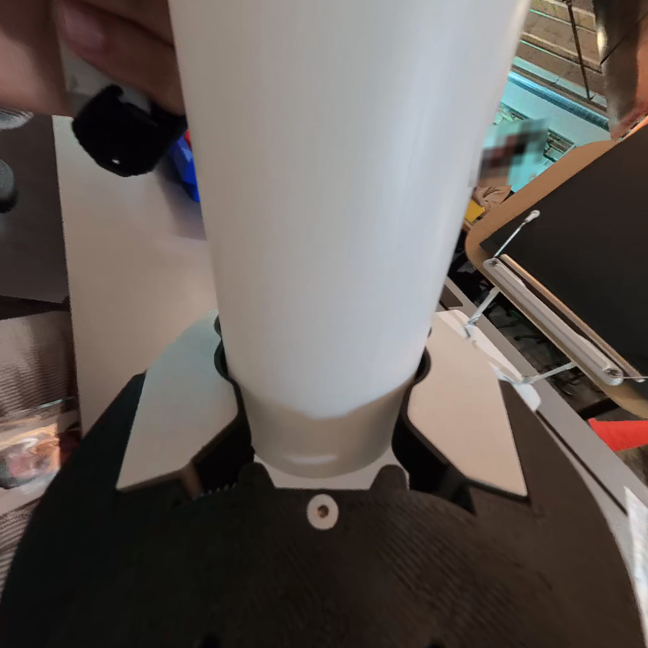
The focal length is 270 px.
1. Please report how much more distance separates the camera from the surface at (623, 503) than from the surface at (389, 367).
Around 341mm.
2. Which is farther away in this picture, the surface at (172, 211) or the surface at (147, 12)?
The surface at (172, 211).
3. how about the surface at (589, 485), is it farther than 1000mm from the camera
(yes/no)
No.
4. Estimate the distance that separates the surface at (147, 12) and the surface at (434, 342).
Around 141mm.
